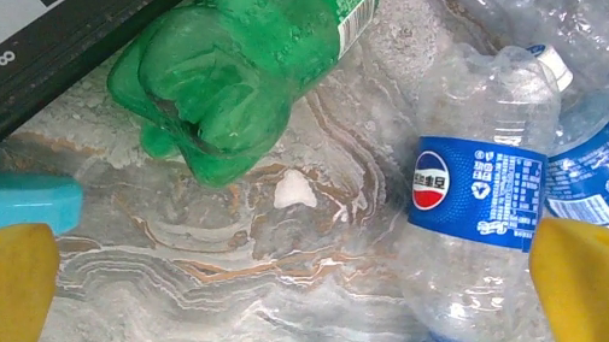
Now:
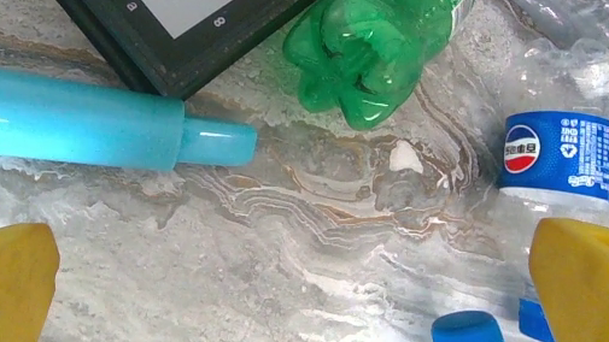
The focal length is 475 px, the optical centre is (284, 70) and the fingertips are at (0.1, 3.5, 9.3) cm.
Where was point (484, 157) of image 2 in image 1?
[393, 179]
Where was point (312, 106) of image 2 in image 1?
[156, 153]
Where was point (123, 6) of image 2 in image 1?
out of view
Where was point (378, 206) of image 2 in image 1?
[256, 254]
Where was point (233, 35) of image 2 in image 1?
[24, 77]
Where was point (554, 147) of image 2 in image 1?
[464, 185]
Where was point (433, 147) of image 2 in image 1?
[331, 174]
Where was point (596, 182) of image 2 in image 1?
[509, 228]
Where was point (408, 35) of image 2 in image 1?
[262, 74]
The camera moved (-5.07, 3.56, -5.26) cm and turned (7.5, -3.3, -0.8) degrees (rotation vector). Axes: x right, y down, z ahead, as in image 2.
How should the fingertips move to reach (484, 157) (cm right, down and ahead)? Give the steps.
Match in image 1: (393, 179)
Lens distortion: small
Corrected for the turn = (393, 179) rotated by (-7.5, 3.3, 0.8) degrees = (425, 251)
Disparity in y = 251 - 157 = 94 px
Pixels from centre = 251 - 70 = 181 px
Depth = (focal length * move down - pixels from centre * move ahead) / disparity = (475 * 3.56 - 181 * (-5.26)) / 94 = (1691 - (-952.06)) / 94 = 2643.06 / 94 = 28.1 cm
Right of the camera = (x - centre x) * depth / focal length = (484 - 284) * 28.1 / 475 = 11.8 cm
Down from the camera = (y - centre y) * depth / focal length = (157 - 70) * 28.1 / 475 = 5.1 cm
From the fingertips = (right, down, depth) - fingertips = (11.8, 5.1, 28.1) - (0.1, 3.5, 9.3) = (11.7, 1.6, 18.8) cm
If I closed now, would that point be between the fingertips? no
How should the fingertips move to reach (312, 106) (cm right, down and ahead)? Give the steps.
Match in image 1: (156, 153)
Lens distortion: small
Corrected for the turn = (156, 153) rotated by (-7.5, 3.3, 0.8) degrees = (180, 216)
Disparity in x = 180 - 312 = -132 px
Pixels from centre = 180 - 284 = -104 px
Depth = (focal length * move right - pixels from centre * move ahead) / disparity = (475 * (-5.07) - (-104) * (-5.26)) / (-132) = (-2408.25 - 547.04) / (-132) = -2955.29 / (-132) = 22.4 cm
Right of the camera = (x - centre x) * depth / focal length = (312 - 284) * 22.4 / 475 = 1.3 cm
Down from the camera = (y - centre y) * depth / focal length = (106 - 70) * 22.4 / 475 = 1.7 cm
From the fingertips = (right, down, depth) - fingertips = (1.3, 1.7, 22.4) - (0.1, 3.5, 9.3) = (1.2, -1.8, 13.1) cm
If I closed now, would that point be between the fingertips? no
